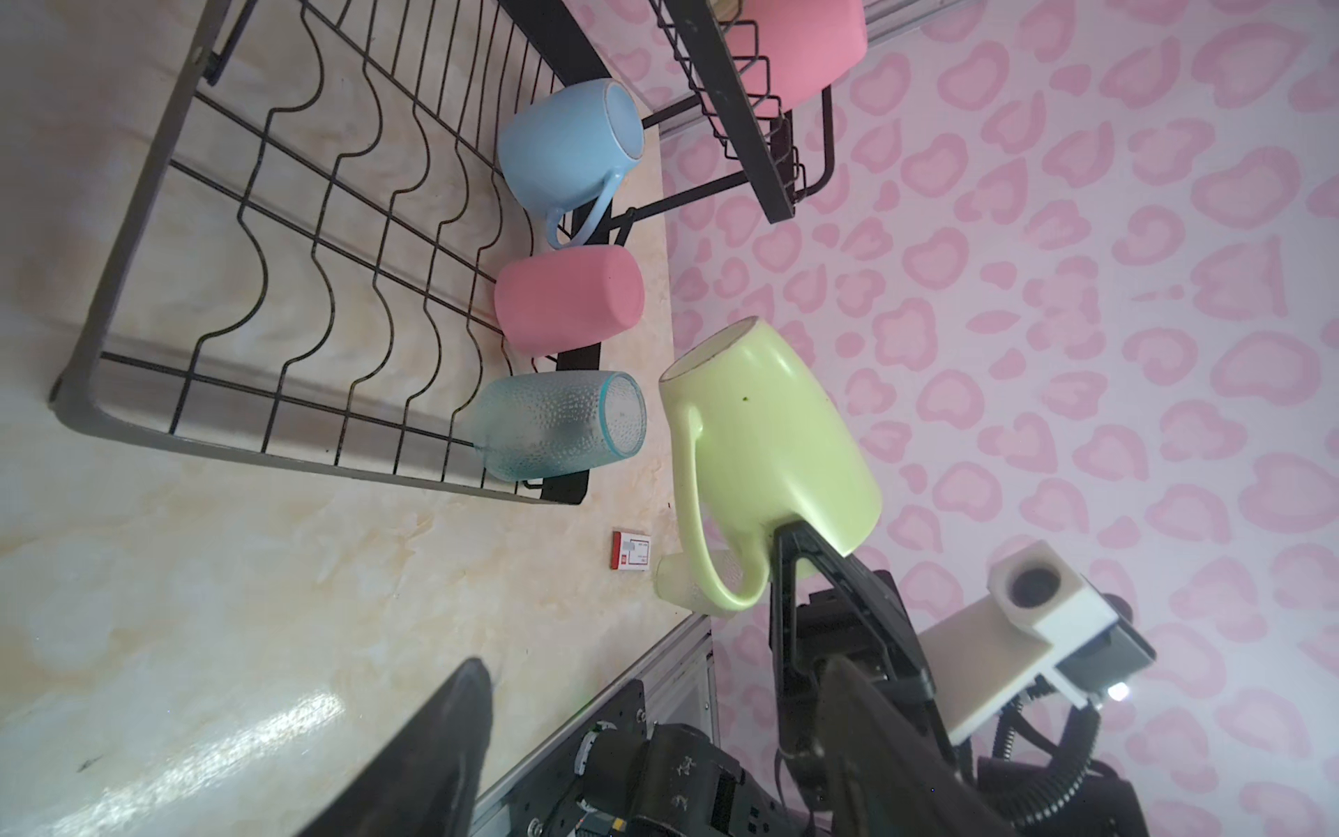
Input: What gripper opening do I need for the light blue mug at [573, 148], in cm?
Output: 12.0 centimetres
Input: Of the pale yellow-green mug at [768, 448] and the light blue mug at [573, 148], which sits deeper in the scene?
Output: The light blue mug
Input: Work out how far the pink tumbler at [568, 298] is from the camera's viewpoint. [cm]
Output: 35.3 centimetres
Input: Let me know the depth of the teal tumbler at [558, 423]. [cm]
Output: 32.1 centimetres
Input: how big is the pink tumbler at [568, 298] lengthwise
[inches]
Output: 4.8 inches
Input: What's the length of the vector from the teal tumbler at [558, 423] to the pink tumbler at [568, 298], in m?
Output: 0.094 metres
